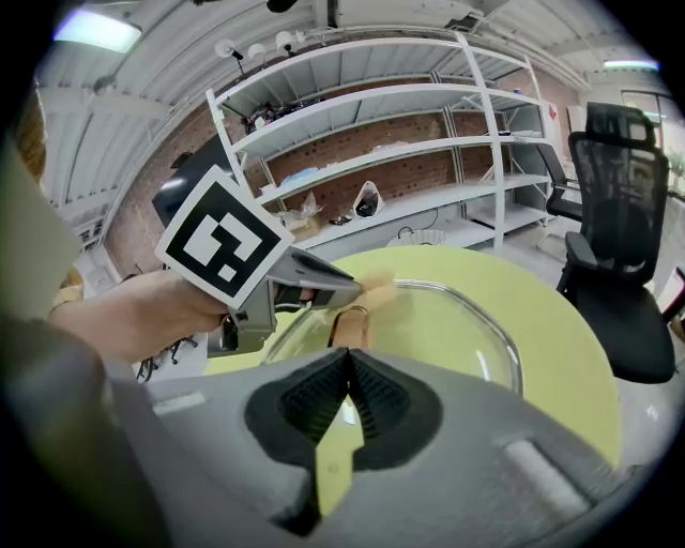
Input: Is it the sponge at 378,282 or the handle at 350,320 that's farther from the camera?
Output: The more distant is the sponge.
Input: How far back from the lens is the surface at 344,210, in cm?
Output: The depth is 173.2 centimeters.
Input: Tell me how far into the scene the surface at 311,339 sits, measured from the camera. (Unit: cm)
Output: About 23.1 centimeters from the camera.
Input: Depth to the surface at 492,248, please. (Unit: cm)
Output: 132.2 centimeters, roughly.
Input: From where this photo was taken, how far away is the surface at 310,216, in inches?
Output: About 46.2 inches from the camera.
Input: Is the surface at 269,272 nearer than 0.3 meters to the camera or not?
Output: yes
